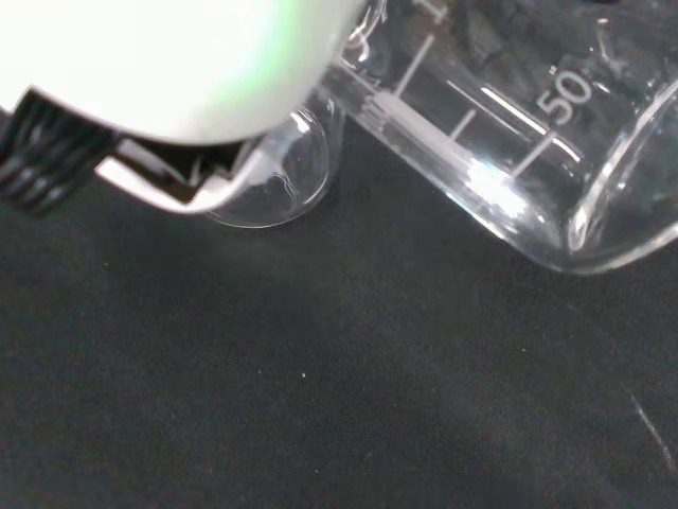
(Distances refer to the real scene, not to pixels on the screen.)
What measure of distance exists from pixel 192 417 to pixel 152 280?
4.8 cm

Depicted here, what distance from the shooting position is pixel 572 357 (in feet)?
0.705

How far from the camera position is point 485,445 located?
0.671ft

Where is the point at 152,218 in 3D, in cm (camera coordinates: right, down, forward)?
(-6.6, -1.3, 22.6)

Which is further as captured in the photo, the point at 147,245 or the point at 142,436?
the point at 147,245

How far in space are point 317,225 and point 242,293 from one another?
35 mm

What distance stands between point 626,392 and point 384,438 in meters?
0.080

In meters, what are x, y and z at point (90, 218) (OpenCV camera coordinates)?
(-0.087, -0.013, 0.225)

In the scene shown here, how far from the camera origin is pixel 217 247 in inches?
8.79

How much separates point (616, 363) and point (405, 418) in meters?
0.072

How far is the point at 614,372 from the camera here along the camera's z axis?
21.4 centimetres

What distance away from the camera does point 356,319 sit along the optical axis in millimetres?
217

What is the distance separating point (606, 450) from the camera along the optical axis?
20.6 centimetres

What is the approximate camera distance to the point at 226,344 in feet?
0.697

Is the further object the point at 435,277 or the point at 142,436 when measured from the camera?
the point at 435,277

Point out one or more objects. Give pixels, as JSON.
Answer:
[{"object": "standing beaker", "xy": [278, 175]}, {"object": "held beaker", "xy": [498, 128]}]

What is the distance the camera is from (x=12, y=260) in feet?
0.719
